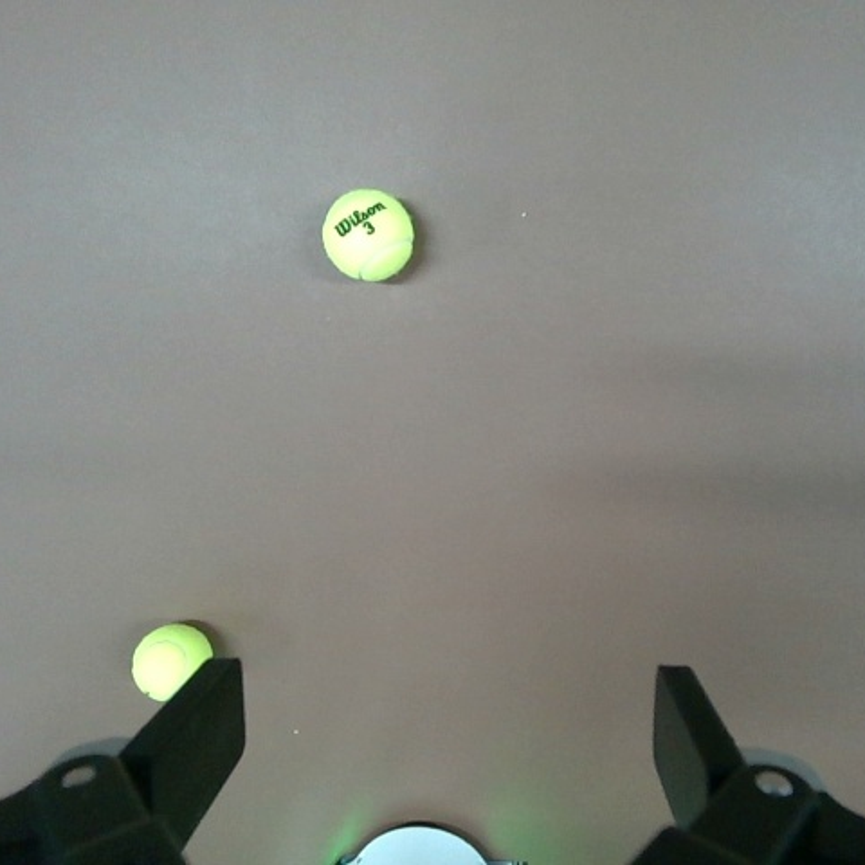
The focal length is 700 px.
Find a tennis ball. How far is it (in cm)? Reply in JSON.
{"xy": [366, 233], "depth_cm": 51.6}
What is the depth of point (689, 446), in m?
0.61
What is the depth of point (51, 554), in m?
0.65
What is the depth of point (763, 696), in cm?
66.5
